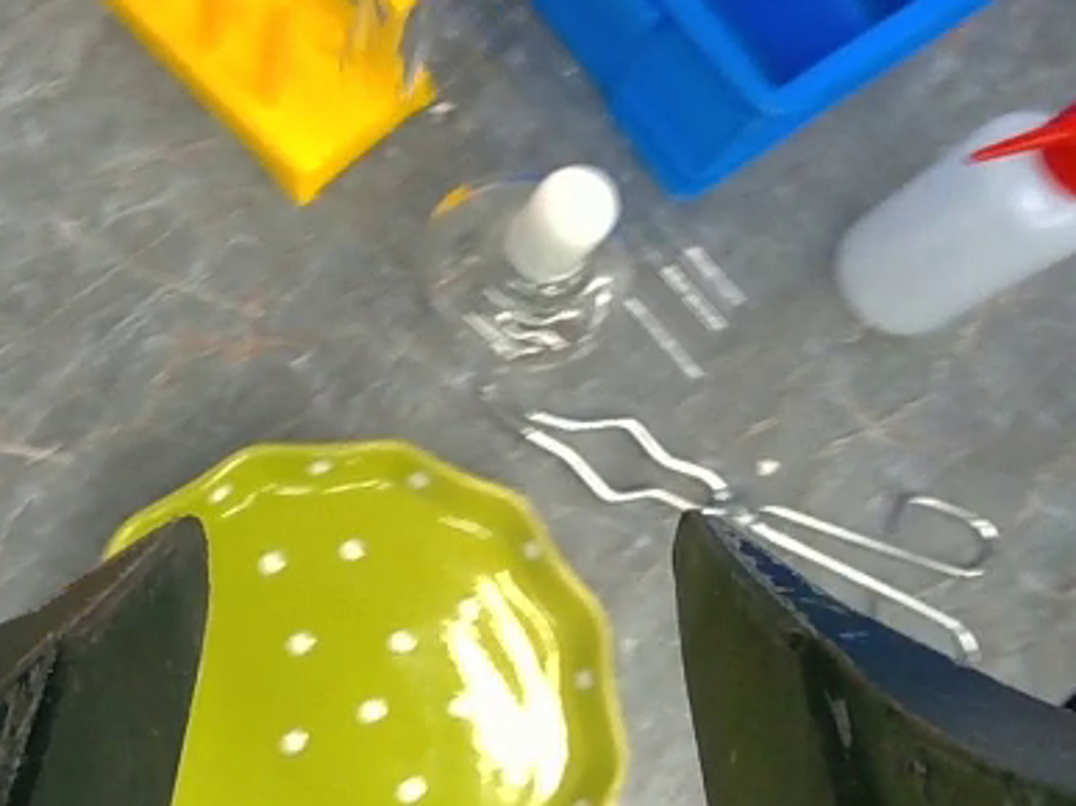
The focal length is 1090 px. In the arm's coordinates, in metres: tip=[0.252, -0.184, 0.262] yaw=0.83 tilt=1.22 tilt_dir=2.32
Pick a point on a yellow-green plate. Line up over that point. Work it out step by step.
Yellow-green plate: at (401, 754)
Spot straight below the gripper: (297, 686)
Error right in the image ≈ 0.037 m
Error up in the image ≈ -0.023 m
Image right, in the arm's axes = (cos(yaw), sin(yaw)) = (cos(0.83), sin(0.83)) = (0.675, 0.738)
Image up, in the arm's axes = (-sin(yaw), cos(yaw)) = (-0.738, 0.675)
Move = error right × image right + error up × image up = 0.037 × (0.675, 0.738) + (-0.023) × (-0.738, 0.675) = (0.042, 0.012) m
Target = tip + move = (0.252, -0.184) + (0.042, 0.012) = (0.294, -0.172) m
Distance to move = √(0.042² + 0.012²) = 0.044 m
Lined up to begin with (within 0.02 m)? 0.044 ≥ 0.02, so no
